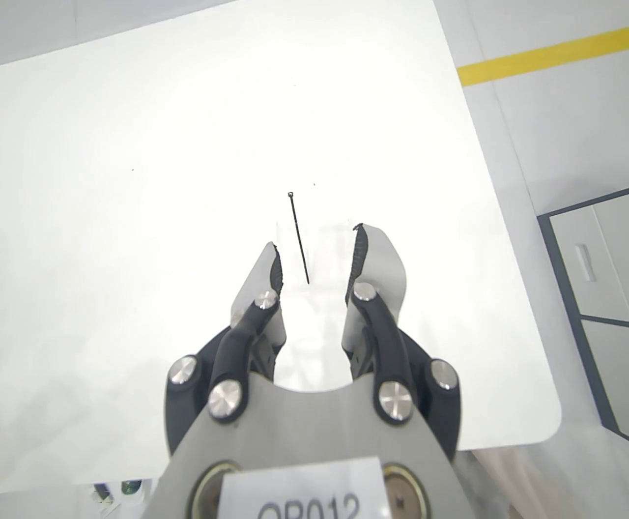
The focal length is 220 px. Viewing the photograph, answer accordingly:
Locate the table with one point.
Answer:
(147, 122)

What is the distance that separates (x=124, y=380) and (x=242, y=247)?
201mm

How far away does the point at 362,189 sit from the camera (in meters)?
0.259

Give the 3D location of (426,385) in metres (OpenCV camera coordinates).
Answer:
(0.030, 0.044, 0.068)

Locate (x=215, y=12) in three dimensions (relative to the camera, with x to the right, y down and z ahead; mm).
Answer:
(-163, -329, 310)

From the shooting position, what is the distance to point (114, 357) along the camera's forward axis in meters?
0.256

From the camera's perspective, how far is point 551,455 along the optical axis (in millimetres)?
670

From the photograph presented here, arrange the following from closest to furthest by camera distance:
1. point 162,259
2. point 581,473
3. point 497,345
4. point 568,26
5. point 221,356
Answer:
point 221,356 < point 497,345 < point 162,259 < point 581,473 < point 568,26

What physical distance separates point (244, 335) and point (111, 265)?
1.027 ft

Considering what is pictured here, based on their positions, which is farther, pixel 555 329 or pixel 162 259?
pixel 555 329

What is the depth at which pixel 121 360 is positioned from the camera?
0.254 meters

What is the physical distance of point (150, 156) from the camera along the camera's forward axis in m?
0.286

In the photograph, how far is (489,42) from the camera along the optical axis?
0.906 meters

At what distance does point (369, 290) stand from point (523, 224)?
3.424ft

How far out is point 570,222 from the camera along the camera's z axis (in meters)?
0.753

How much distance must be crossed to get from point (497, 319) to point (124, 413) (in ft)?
1.371

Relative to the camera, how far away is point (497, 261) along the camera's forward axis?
0.232 m

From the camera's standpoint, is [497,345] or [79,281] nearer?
[497,345]
